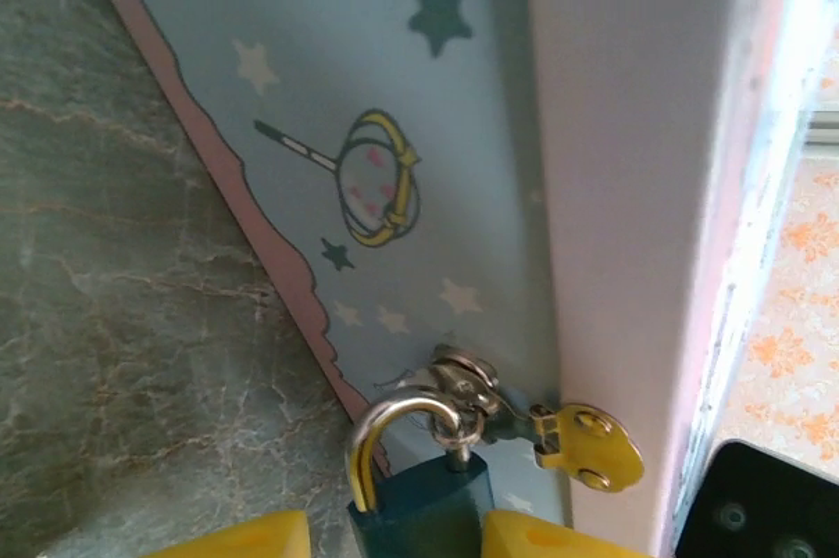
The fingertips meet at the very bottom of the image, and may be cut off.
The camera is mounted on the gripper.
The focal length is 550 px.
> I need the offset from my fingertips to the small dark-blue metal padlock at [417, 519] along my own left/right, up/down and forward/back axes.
Right 0.1 in / up 0.2 in / back 0.0 in
